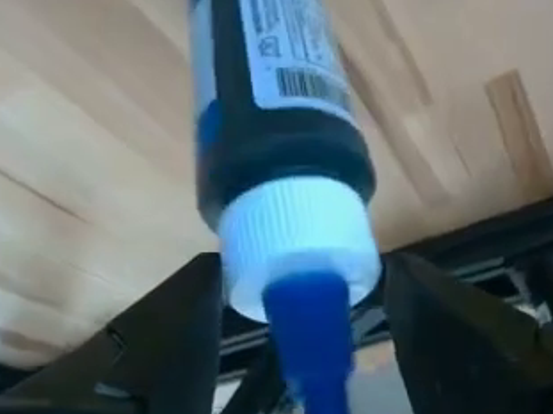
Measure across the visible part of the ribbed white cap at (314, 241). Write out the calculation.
True size ≈ 2.6 cm
Edges: (223, 258), (370, 232)
Size in pixels = sqrt((370 - 223)^2 + (258 - 232)^2) = 149 px
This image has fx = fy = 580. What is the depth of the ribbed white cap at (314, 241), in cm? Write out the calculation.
Distance from the camera = focal length * true size / size in pixels = 580 * 2.6 / 149 = 10.1 cm
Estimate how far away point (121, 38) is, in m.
0.17
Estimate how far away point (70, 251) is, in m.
0.28
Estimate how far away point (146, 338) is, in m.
0.07
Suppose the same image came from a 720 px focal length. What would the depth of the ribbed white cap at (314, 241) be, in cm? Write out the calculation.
Distance from the camera = focal length * true size / size in pixels = 720 * 2.6 / 149 = 12.6 cm
